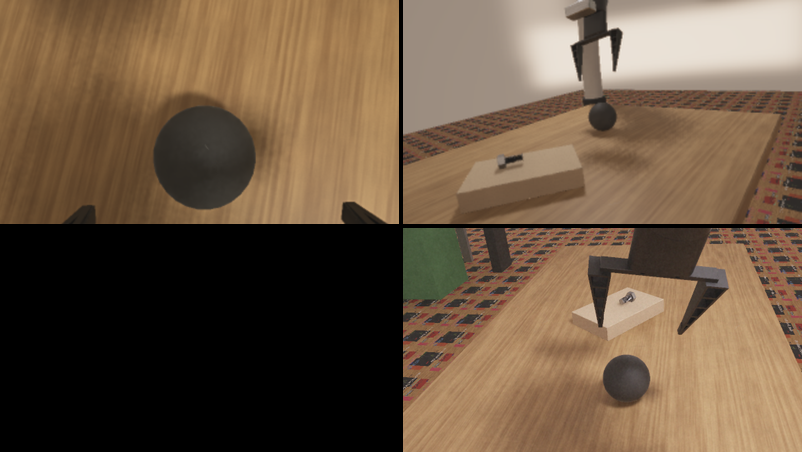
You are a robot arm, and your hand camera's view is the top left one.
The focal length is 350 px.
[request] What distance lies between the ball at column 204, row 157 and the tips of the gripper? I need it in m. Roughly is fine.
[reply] 0.06 m
